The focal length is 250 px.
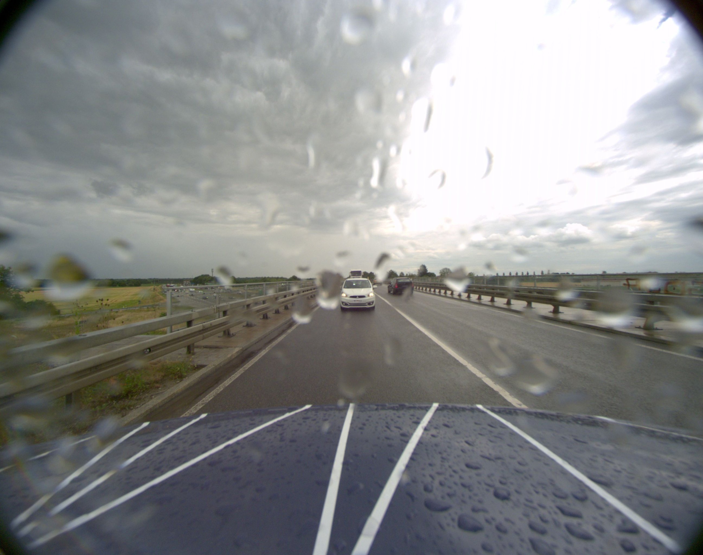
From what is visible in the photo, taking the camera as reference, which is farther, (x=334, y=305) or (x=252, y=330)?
(x=334, y=305)

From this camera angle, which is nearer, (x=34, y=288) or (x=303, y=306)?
(x=303, y=306)

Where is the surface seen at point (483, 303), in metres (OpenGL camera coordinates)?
(6.56, -1.19, -12.44)

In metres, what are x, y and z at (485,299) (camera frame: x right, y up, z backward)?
(7.94, -1.11, -14.76)

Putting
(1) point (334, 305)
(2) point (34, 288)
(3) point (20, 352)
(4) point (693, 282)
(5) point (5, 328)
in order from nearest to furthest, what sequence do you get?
(4) point (693, 282), (1) point (334, 305), (3) point (20, 352), (5) point (5, 328), (2) point (34, 288)

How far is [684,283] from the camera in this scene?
25.0 feet

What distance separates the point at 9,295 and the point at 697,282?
104901 millimetres

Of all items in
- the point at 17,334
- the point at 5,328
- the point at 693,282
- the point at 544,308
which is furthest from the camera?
the point at 5,328

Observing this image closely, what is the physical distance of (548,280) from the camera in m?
13.0

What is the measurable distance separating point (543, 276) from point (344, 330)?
11953 mm

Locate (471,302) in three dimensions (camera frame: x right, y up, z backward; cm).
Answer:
(654, -121, -1364)

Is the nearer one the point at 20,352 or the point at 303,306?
the point at 303,306

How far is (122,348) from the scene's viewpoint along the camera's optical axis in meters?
3.41

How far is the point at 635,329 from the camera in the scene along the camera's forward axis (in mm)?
6262

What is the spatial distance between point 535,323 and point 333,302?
11.2m

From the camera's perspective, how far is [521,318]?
878cm

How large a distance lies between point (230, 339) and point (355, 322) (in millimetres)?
4231

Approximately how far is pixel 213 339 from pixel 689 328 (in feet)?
31.4

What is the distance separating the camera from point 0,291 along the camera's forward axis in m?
57.1

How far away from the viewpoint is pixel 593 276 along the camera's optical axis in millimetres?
10488

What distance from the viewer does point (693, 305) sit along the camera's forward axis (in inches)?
197

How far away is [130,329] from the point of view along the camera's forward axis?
1878 inches

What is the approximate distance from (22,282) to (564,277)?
106384mm
